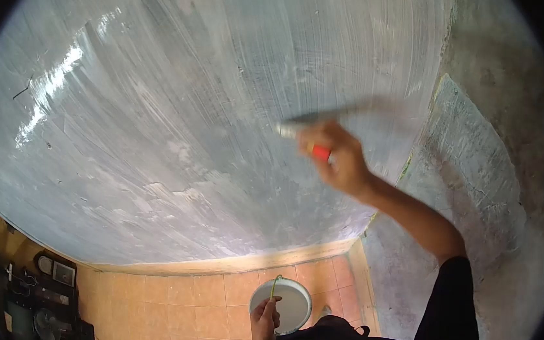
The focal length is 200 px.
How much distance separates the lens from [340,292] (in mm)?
1256

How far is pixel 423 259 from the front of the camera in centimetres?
46.7

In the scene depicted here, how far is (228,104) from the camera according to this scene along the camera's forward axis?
0.338 metres

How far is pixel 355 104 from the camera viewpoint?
366mm

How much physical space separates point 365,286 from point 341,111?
3.971ft

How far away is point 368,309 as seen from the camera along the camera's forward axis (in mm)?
976

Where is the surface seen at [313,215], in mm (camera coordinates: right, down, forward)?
(161, 174, 752)

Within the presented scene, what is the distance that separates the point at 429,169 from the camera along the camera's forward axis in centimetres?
43.1

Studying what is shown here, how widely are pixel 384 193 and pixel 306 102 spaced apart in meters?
0.213

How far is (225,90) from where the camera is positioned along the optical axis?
314 millimetres

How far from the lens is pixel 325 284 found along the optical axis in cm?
131.2

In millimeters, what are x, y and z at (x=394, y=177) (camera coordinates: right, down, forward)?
(429, 20, 600)

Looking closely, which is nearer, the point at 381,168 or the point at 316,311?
the point at 381,168

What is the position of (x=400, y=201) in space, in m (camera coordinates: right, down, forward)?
(0.209, 0.046, 0.272)

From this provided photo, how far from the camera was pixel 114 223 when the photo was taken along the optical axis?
2.006 feet

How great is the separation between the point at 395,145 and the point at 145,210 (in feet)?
2.655

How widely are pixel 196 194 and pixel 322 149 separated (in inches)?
16.55

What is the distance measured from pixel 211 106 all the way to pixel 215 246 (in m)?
0.776

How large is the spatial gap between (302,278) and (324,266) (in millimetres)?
198
